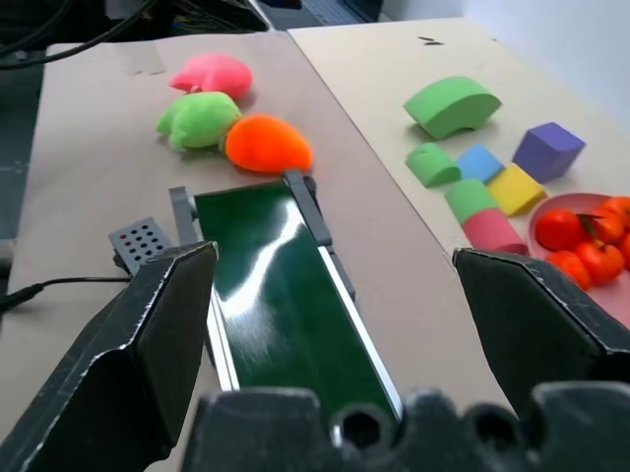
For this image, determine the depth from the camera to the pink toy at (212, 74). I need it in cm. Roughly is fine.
The pink toy at (212, 74) lies at roughly 51 cm from the camera.
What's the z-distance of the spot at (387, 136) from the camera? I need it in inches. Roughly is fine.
The camera is separated from the spot at (387, 136) by 21 in.
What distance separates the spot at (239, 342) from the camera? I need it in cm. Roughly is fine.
In camera coordinates, the spot at (239, 342) has a depth of 24 cm.
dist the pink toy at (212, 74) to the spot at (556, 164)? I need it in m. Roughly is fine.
The spot at (556, 164) lies at a distance from the pink toy at (212, 74) of about 0.44 m.
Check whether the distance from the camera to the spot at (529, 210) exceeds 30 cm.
Yes.
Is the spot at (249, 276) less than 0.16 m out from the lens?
No.
